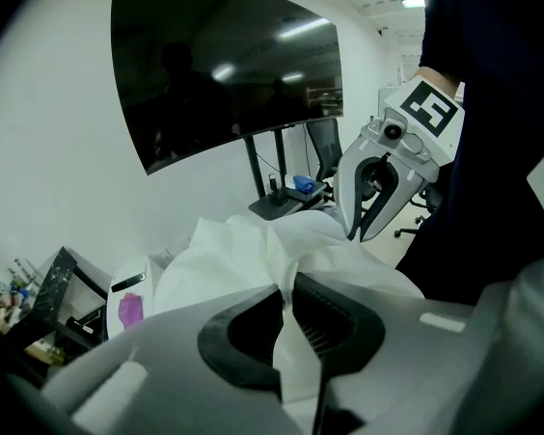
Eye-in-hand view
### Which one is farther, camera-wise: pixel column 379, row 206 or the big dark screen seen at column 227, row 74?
The big dark screen seen at column 227, row 74.

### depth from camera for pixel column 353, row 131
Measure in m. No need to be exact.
1.66 m.

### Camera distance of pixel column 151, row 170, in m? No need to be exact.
0.39 m.

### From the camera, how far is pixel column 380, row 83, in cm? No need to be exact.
164 cm.

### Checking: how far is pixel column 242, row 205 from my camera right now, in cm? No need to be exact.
119 cm.

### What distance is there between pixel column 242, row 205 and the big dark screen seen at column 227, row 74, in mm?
916 mm.

